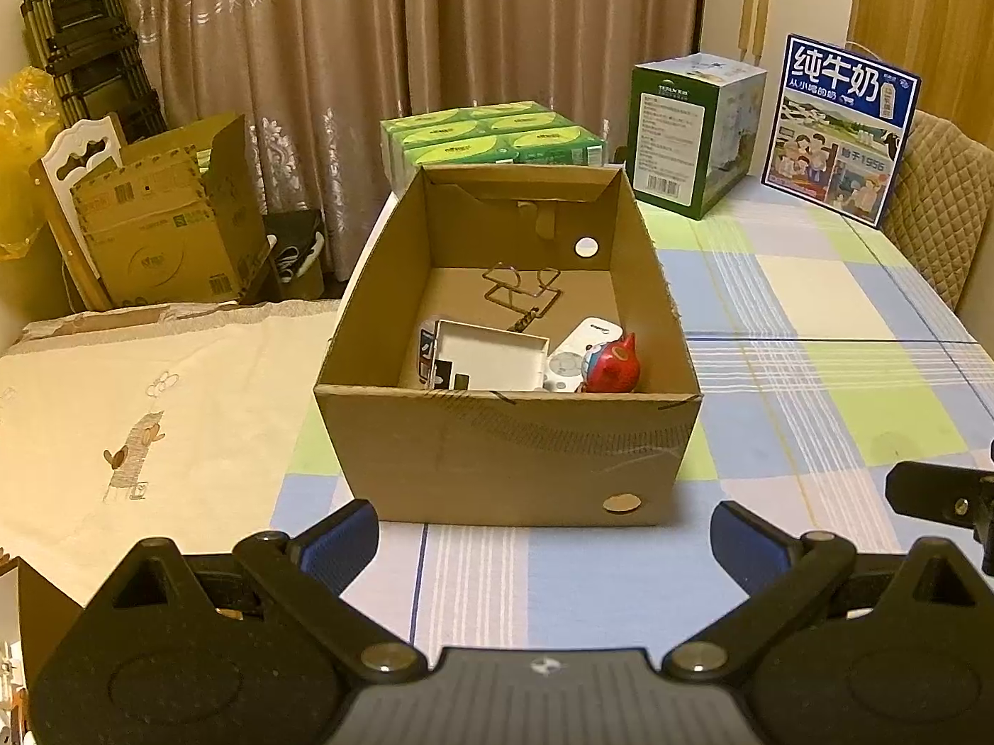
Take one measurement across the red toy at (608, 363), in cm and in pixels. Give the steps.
True span ≈ 4.3 cm
Edge pixels: (584, 365), (640, 362)
Apparent span = √((640 - 584)² + (365 - 362)²) = 56 px
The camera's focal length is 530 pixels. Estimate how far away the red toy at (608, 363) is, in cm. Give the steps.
Distance from the camera = focal length · true span / apparent span = 530 · 4.3 / 56 = 40.7 cm
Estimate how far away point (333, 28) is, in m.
1.261
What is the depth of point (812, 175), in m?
0.769
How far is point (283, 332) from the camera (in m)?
0.936
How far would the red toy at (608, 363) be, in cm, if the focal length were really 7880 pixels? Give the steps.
Distance from the camera = focal length · true span / apparent span = 7880 · 4.3 / 56 = 605.1 cm
